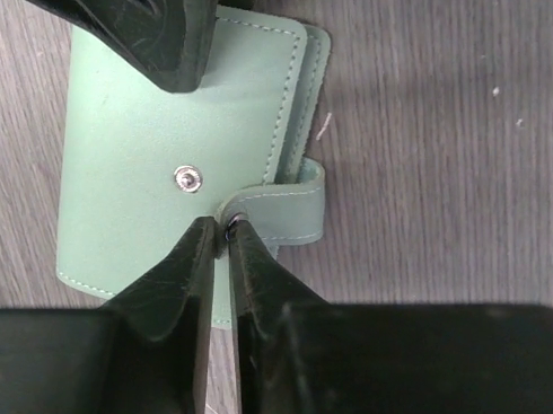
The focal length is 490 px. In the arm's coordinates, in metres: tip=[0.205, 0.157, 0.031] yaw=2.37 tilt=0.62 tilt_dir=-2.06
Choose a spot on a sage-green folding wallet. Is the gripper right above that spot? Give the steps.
Sage-green folding wallet: pixel (176, 158)
Where the gripper would land: (219, 228)
Offset right in the picture ~ -0.014 m
Offset up in the picture ~ 0.020 m
Picture right, in the arm's axes = (cos(yaw), sin(yaw)) = (cos(2.37), sin(2.37)) = (-0.717, 0.697)
Picture up, in the arm's axes = (-sin(yaw), cos(yaw)) = (-0.697, -0.717)
Move = offset right * picture right + offset up * picture up = -0.014 * (-0.717, 0.697) + 0.020 * (-0.697, -0.717) = (-0.004, -0.024) m
Target = tip + move = (0.205, 0.157) + (-0.004, -0.024) = (0.201, 0.133) m
Distance to move = sqrt((-0.004)**2 + (-0.024)**2) = 0.024 m
Lined up (within 0.02 m)? 0.024 >= 0.02, so no
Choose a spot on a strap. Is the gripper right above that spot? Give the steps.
Strap: pixel (282, 209)
Where the gripper would land: (219, 228)
Offset right in the picture ~ 0.019 m
Offset up in the picture ~ 0.006 m
Picture right, in the arm's axes = (cos(yaw), sin(yaw)) = (cos(2.37), sin(2.37)) = (-0.717, 0.697)
Picture up, in the arm's axes = (-sin(yaw), cos(yaw)) = (-0.697, -0.717)
Move = offset right * picture right + offset up * picture up = 0.019 * (-0.717, 0.697) + 0.006 * (-0.697, -0.717) = (-0.018, 0.009) m
Target = tip + move = (0.205, 0.157) + (-0.018, 0.009) = (0.187, 0.166) m
Distance to move = sqrt((-0.018)**2 + 0.009**2) = 0.02012 m
Lined up (within 0.02 m)? 0.02012 >= 0.02, so no
